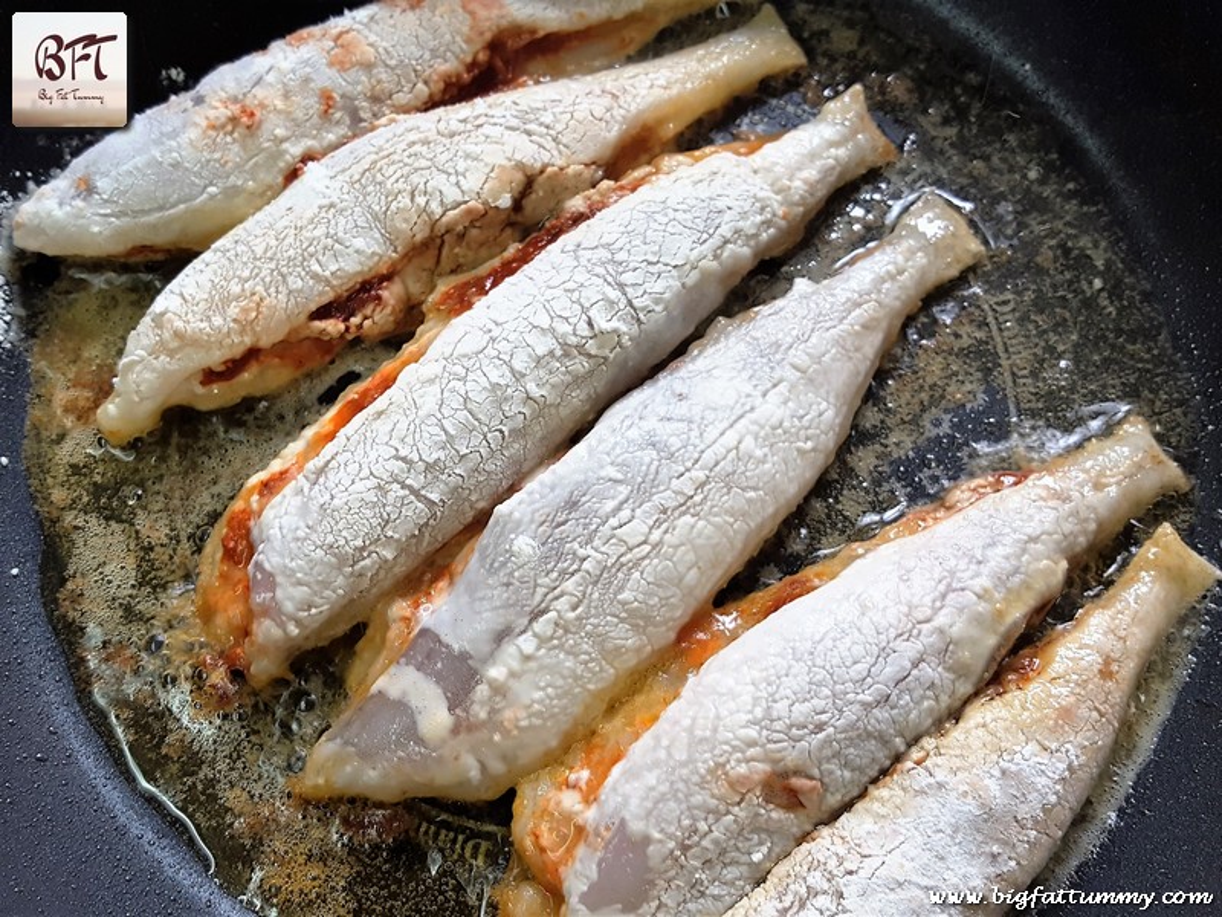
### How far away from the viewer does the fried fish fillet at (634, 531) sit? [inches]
Around 11 in.

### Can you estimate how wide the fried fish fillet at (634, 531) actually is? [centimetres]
I'd estimate 3 cm.

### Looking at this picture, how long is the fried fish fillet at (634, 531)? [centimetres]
Somewhere around 14 cm.

